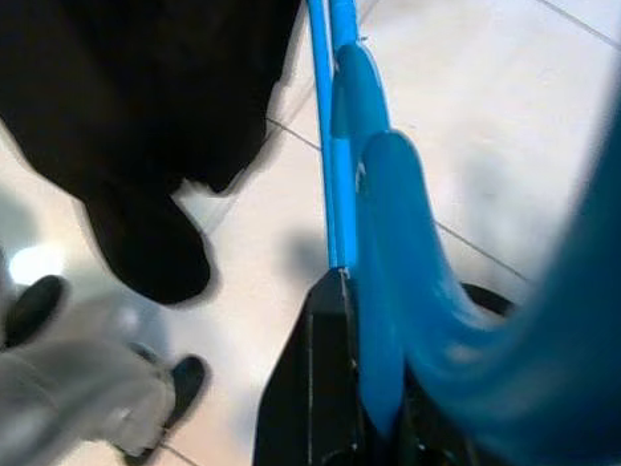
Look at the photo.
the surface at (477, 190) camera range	85.4 cm
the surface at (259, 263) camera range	79.4 cm
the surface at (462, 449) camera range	6.4 cm
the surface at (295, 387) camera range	7.0 cm
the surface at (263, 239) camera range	80.2 cm
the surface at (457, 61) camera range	88.4 cm
